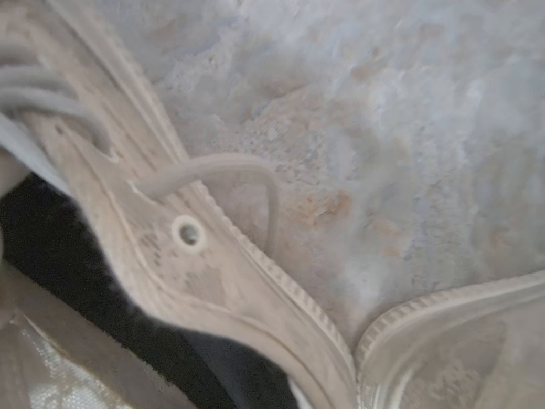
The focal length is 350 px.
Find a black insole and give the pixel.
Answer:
[246,391]

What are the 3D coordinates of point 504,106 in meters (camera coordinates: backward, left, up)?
(-0.183, -0.111, 0.042)

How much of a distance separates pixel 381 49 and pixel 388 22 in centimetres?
1.2

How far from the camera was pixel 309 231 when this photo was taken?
181 mm

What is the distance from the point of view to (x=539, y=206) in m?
0.180

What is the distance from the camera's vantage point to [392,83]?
18.5cm

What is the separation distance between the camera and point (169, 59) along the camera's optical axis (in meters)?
0.188

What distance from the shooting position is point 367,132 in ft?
0.601

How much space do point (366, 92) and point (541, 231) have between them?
108 mm

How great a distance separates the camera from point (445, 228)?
18.0 cm

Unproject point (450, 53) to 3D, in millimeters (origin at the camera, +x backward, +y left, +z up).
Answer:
(-185, -85, 65)

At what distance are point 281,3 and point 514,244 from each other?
159 millimetres

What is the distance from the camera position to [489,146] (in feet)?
0.596

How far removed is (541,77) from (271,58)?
12.9cm

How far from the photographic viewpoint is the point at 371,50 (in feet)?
0.609
